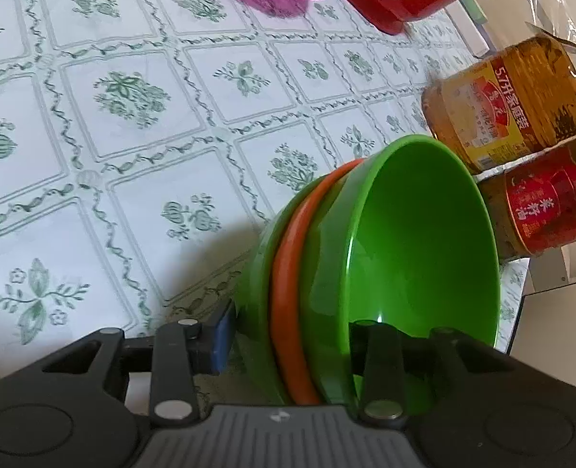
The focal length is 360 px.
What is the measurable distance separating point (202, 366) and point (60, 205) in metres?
0.125

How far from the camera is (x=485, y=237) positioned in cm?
19.0

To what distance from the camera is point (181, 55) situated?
0.239m

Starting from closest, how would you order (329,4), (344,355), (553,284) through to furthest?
(344,355)
(329,4)
(553,284)

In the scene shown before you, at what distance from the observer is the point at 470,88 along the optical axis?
459 mm

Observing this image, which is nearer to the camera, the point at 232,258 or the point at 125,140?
the point at 125,140

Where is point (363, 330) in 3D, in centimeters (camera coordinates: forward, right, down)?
(10.7, 2.3, 3.0)

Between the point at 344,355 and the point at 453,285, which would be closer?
the point at 344,355

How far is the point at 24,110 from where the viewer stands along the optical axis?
0.154 meters

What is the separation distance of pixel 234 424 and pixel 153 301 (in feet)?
0.462

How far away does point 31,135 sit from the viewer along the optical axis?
0.509 feet

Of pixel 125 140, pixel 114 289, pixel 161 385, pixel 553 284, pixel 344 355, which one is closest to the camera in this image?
pixel 161 385

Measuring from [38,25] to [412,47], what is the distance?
59.7 centimetres

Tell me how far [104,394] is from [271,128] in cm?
24.6

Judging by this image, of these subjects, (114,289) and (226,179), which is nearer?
(114,289)

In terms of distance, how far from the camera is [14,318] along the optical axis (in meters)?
0.132

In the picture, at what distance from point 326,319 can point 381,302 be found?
12.4cm

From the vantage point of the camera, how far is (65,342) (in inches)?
5.80

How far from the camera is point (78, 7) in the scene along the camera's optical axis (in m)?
0.186

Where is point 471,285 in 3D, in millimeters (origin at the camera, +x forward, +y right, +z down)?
(199, 113, 33)

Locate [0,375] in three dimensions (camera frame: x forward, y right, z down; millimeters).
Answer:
(119, -135, 69)

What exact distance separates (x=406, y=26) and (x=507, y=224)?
1.351 feet

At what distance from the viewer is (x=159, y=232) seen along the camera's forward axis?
0.642 feet
